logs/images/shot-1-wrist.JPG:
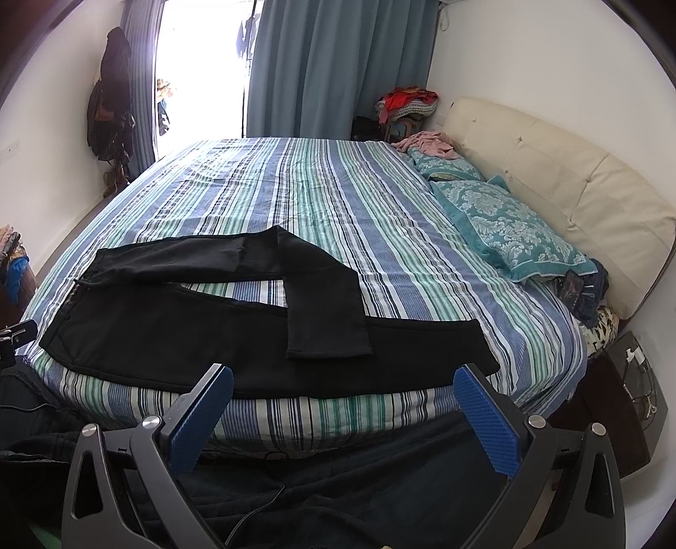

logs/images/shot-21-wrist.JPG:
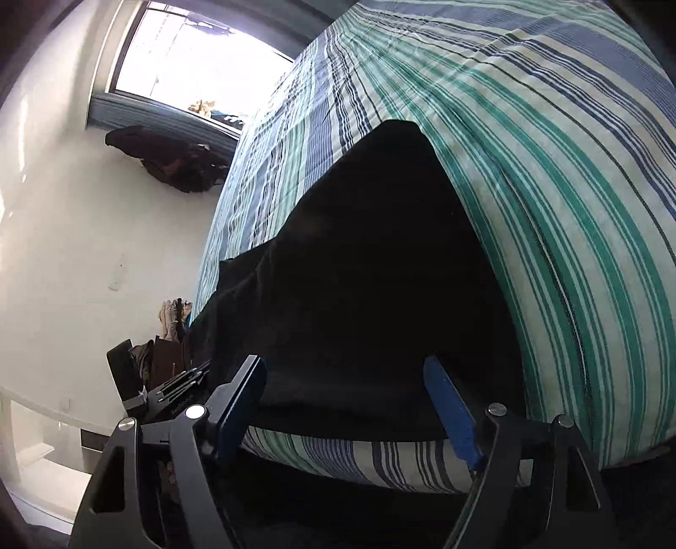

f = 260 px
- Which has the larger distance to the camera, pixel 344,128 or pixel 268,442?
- pixel 344,128
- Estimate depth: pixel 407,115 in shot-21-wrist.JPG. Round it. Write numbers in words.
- nineteen centimetres
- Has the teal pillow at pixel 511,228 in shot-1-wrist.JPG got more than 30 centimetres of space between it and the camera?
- yes
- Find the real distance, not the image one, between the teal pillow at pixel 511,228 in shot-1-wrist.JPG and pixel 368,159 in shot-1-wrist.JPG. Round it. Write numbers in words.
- ninety-two centimetres
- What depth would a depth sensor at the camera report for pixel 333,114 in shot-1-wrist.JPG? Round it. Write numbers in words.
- one hundred ninety-six centimetres
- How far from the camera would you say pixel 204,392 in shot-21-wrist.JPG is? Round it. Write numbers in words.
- twenty-seven centimetres
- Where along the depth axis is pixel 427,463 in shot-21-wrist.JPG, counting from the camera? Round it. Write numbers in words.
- eleven centimetres
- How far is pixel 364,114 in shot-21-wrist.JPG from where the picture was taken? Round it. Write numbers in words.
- twenty-six centimetres
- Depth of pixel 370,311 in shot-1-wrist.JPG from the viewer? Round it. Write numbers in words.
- forty-nine centimetres
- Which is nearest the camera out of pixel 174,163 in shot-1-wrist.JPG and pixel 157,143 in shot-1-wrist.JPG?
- pixel 174,163 in shot-1-wrist.JPG
